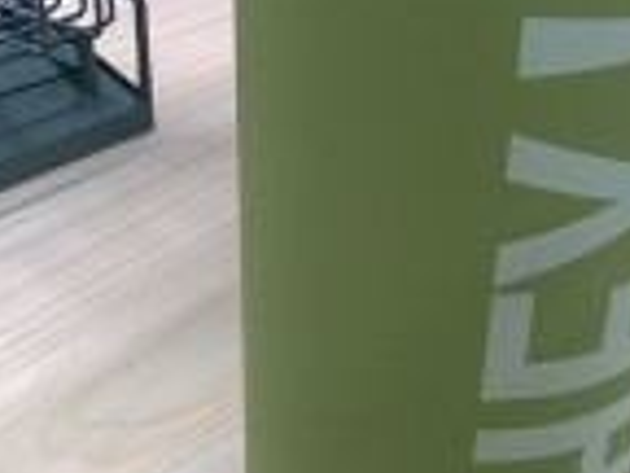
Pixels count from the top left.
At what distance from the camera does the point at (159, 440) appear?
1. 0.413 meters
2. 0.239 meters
2
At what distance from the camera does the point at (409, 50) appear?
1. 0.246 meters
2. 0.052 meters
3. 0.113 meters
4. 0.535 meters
3
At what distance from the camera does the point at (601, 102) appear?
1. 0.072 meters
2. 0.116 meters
2
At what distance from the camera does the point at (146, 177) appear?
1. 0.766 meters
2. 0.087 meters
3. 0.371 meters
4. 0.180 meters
3
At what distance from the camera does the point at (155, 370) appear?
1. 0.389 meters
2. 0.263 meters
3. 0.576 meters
2
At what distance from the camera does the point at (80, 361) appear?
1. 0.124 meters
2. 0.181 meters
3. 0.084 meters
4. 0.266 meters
4
